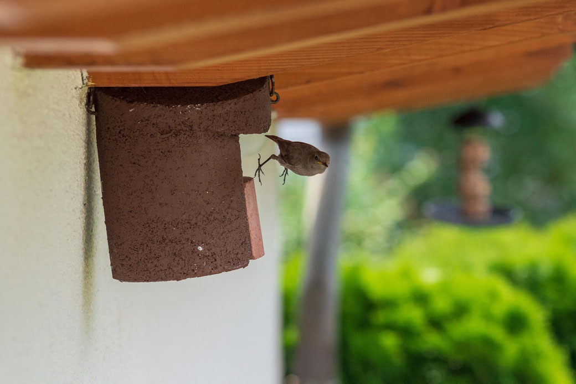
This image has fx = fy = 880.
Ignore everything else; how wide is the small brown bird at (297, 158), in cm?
around 5 cm
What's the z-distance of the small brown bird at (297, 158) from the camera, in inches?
around 41 in
